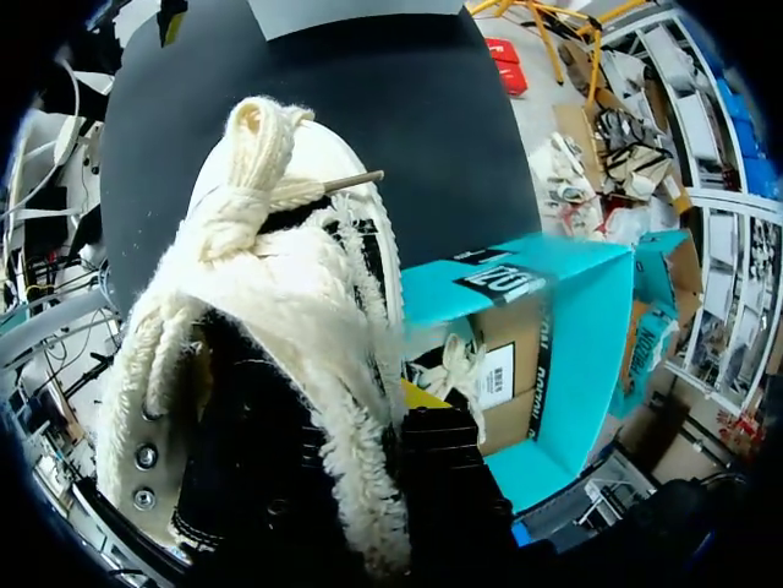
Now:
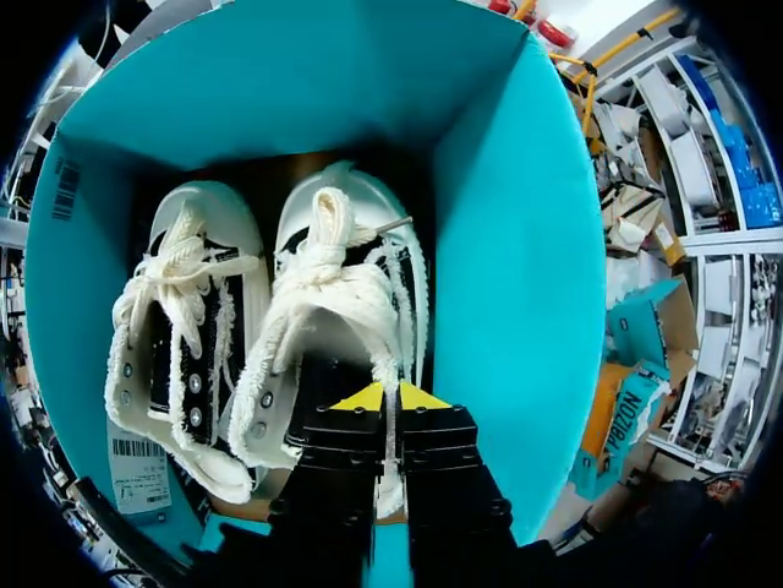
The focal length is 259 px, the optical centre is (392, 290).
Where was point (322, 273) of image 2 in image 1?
moved
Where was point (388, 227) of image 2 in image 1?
moved
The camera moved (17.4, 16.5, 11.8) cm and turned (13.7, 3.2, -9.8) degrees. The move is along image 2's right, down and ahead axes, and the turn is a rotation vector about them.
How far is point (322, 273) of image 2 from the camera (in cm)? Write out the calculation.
Same point in image 1: it moved, so can't triangulate
Depth by eye ≈ 11.8 cm
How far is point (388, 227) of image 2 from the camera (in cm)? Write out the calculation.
Same point in image 1: it moved, so can't triangulate
Depth by eye ≈ 15.7 cm
